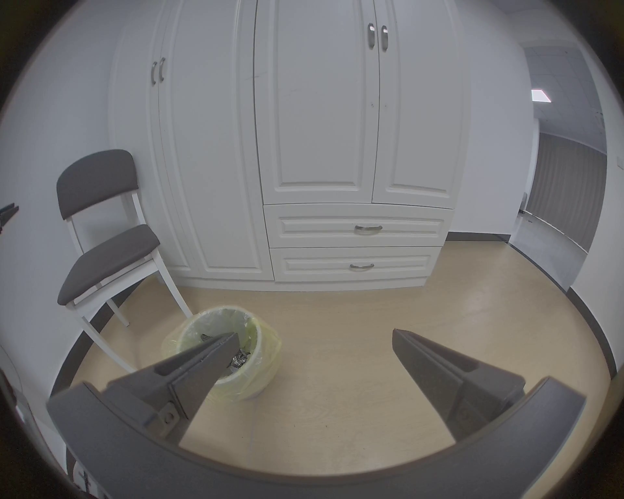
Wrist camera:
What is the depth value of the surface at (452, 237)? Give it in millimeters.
Its depth is about 1265 millimeters.
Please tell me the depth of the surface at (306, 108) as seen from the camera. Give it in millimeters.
428 millimeters, roughly.
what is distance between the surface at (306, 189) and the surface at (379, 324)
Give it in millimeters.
About 613 millimeters.
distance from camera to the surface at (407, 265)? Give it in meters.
Maybe 0.739 meters.
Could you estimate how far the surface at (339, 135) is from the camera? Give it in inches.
It's roughly 18.6 inches from the lens.
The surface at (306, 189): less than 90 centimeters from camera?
yes
